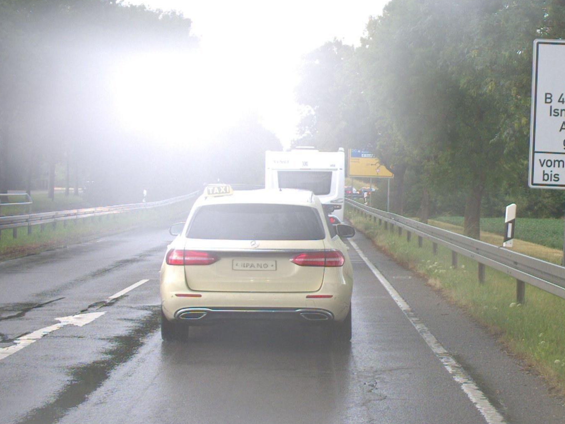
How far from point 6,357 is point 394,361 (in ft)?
11.3

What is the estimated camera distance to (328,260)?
1285 centimetres

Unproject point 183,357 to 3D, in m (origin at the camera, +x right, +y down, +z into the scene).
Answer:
(-0.88, 1.30, 12.86)

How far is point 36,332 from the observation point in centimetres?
1486

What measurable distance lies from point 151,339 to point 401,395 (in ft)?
9.60

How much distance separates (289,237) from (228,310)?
33.8 inches

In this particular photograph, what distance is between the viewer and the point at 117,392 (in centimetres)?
1070

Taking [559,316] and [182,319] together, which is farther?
[559,316]

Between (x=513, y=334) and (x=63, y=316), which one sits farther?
(x=63, y=316)

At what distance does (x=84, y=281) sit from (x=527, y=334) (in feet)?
34.7

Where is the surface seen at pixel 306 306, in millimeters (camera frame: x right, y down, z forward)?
(216, 836, 12722)

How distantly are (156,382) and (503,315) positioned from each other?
5.76 m

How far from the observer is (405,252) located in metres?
31.8

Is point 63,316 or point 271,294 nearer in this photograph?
point 271,294

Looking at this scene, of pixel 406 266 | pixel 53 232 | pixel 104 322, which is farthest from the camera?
pixel 53 232

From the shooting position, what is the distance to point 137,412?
977cm

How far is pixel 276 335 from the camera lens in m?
12.7

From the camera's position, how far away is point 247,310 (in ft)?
41.7

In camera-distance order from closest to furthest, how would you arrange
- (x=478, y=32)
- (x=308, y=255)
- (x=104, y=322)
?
1. (x=308, y=255)
2. (x=104, y=322)
3. (x=478, y=32)

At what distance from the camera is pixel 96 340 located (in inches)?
562

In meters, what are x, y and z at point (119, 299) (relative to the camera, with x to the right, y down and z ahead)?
(-2.19, 1.16, 19.30)

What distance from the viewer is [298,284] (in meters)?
12.8

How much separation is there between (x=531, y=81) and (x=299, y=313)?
14.6 m
